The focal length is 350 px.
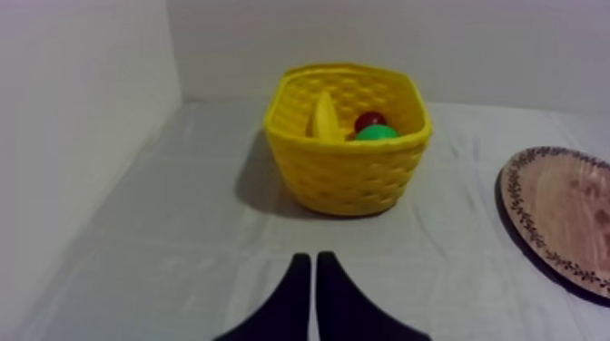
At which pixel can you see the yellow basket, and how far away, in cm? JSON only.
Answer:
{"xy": [349, 172], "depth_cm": 34.8}

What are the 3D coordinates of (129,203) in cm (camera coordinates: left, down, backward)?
(24.6, 4.2, -44.8)

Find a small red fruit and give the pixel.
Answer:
(368, 119)

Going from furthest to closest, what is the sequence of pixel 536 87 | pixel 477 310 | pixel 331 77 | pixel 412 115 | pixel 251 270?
pixel 536 87
pixel 331 77
pixel 412 115
pixel 251 270
pixel 477 310

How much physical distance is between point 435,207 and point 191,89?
537 millimetres

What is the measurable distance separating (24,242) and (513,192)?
0.592m

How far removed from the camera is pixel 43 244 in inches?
12.99

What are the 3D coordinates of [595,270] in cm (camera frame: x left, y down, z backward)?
(-32.4, 10.9, -28.1)

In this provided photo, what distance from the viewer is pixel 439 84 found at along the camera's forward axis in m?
0.625

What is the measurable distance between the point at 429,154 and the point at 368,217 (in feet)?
0.537

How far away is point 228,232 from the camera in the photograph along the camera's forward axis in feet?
1.297

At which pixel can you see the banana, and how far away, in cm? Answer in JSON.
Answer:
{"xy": [324, 116], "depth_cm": 51.5}

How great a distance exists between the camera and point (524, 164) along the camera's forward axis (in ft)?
1.423

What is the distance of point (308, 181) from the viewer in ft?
1.216

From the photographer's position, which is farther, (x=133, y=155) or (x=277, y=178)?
(x=133, y=155)

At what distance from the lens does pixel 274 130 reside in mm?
354

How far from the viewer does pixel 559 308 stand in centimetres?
25.9

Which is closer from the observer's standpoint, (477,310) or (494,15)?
(477,310)

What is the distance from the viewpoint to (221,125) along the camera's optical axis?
0.607m

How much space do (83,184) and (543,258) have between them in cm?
57.5
